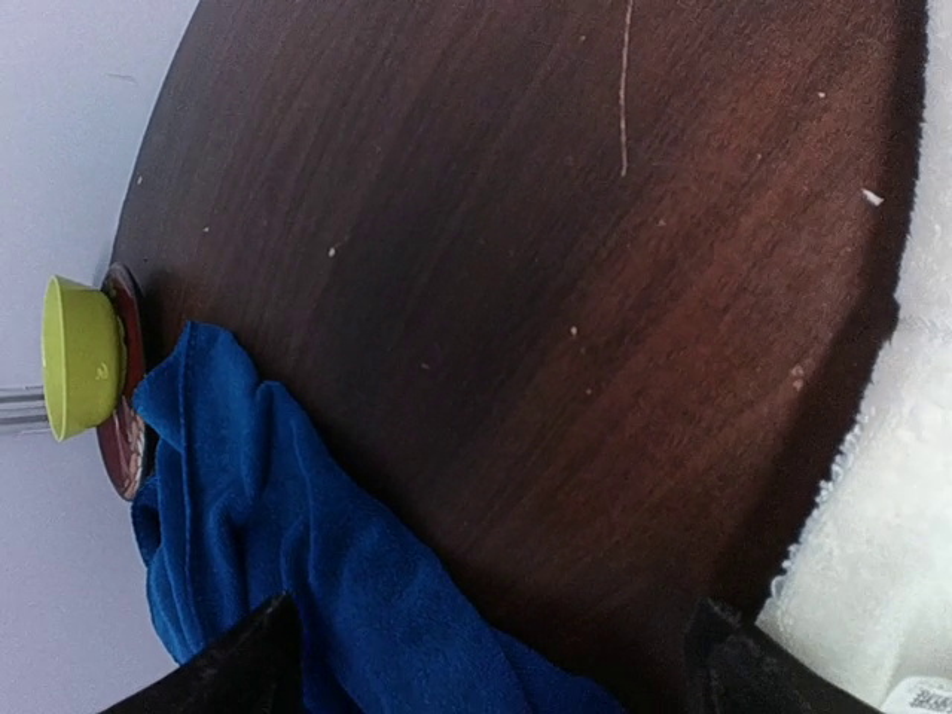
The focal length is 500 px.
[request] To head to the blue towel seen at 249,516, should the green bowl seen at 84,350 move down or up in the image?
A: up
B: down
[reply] B
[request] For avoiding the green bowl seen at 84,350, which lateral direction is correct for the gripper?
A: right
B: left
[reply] A
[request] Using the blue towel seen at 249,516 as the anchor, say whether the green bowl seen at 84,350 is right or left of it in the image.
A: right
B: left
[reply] B
